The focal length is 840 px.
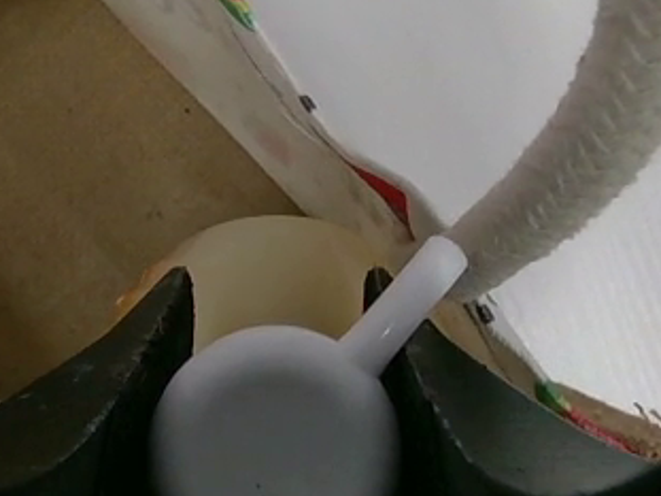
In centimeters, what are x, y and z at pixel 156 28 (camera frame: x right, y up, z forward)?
(-5.3, 6.7, 24.7)

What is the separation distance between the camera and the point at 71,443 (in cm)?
7.6

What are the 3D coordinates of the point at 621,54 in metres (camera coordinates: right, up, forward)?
(0.024, 0.016, 0.067)

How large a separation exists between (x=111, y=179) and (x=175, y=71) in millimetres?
44

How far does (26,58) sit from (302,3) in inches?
3.95

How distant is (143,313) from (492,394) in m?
0.05

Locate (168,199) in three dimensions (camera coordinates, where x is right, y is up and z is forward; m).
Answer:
(-0.056, 0.017, 0.287)

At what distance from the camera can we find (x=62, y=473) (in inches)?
2.62

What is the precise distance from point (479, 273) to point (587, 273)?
0.20 metres

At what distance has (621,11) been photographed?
6.5 cm

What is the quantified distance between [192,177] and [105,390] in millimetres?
203

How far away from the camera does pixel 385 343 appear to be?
10.8cm

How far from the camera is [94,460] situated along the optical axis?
2.92 inches

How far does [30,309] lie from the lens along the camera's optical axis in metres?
0.28

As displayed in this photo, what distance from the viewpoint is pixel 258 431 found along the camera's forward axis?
100 mm

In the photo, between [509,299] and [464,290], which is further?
[509,299]

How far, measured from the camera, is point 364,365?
0.11m

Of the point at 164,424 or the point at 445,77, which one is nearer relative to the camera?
the point at 164,424

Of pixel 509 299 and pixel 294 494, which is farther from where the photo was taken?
pixel 509 299

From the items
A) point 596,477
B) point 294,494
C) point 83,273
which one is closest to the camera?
point 596,477

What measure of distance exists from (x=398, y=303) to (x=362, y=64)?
0.20m

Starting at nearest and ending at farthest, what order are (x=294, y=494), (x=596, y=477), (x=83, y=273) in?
(x=596, y=477), (x=294, y=494), (x=83, y=273)

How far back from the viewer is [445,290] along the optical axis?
108 mm
